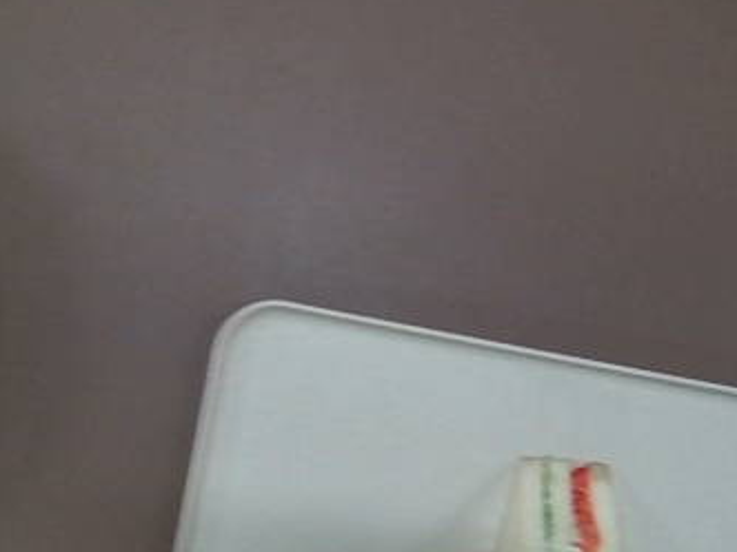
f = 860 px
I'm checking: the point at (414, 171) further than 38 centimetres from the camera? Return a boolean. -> True
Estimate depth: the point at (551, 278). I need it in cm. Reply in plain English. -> The depth is 48.9 centimetres.
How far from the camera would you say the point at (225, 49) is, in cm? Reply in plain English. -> Close to 49.6 centimetres.
